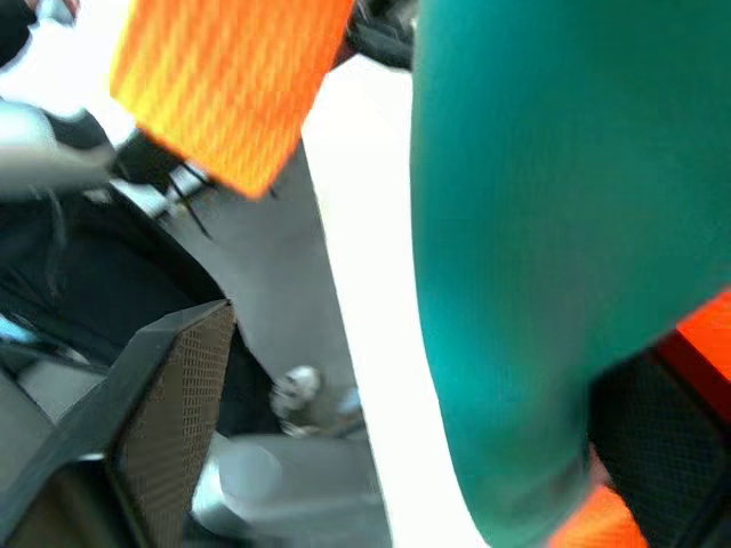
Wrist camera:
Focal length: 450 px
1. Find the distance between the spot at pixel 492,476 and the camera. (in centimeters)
Somewhere near 7.9 centimeters.
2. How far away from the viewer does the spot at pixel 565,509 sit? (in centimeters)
Depth: 8.8 centimeters.
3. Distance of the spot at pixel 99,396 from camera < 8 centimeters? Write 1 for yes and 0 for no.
1
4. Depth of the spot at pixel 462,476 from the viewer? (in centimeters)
The depth is 8.2 centimeters.
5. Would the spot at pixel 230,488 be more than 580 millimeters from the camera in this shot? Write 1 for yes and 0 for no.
0
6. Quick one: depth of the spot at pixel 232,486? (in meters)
0.383 meters or so.
